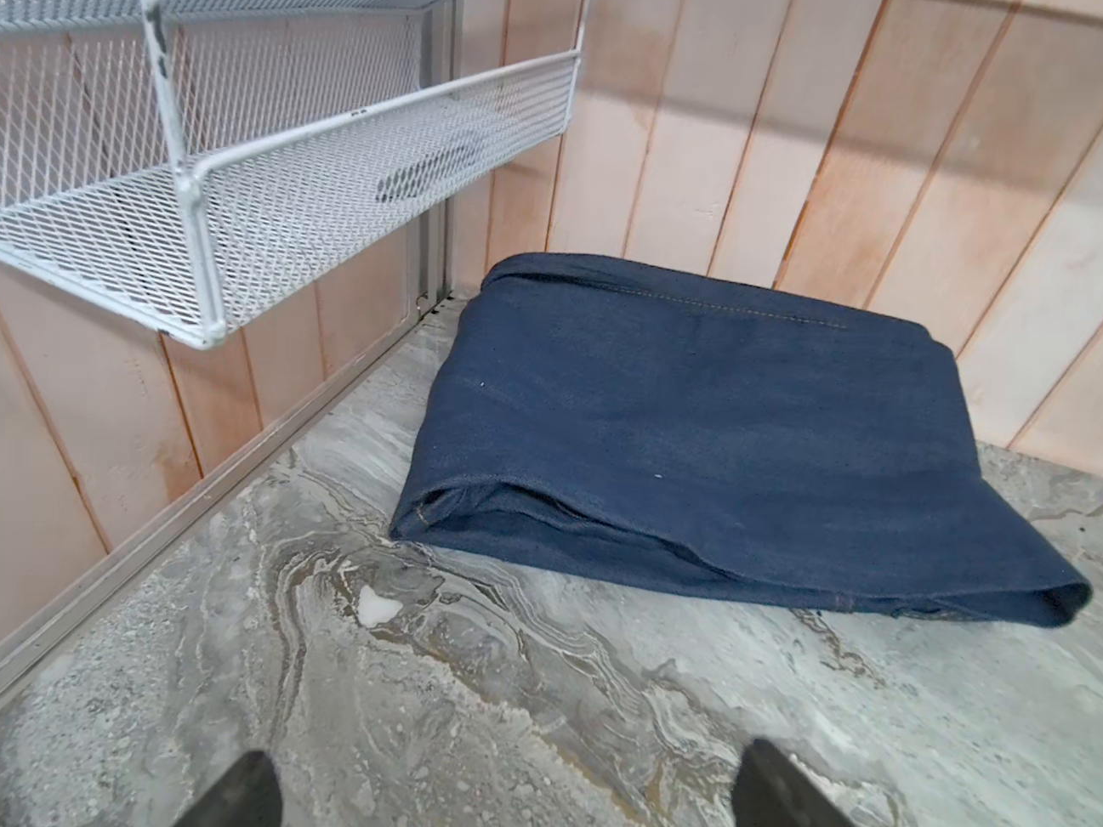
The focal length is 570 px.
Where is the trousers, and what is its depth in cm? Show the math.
Location: (705, 452)
Edge pixels: (432, 384), (1002, 497)
Apparent size = sqrt((1002 - 432)^2 + (497 - 384)^2) = 581 px
True size: about 30.5 cm
Depth = focal length * true size / apparent size = 570 * 30.5 / 581 = 29.9 cm
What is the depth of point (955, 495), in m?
0.298
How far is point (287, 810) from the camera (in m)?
0.199
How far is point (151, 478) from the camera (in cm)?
32.7
